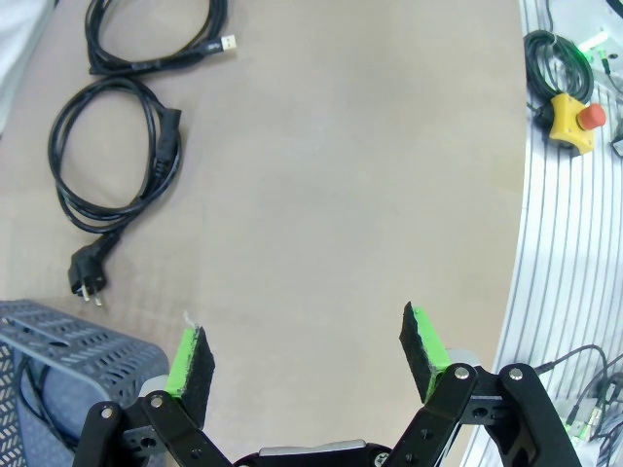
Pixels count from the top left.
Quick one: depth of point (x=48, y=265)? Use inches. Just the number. 11.5
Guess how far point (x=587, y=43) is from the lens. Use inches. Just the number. 16.9
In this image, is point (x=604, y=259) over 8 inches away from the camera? Yes
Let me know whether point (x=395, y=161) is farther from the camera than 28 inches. No
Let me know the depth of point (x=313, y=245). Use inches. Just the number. 12.0
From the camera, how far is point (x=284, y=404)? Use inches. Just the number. 11.7
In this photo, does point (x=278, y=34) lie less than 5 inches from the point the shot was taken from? No
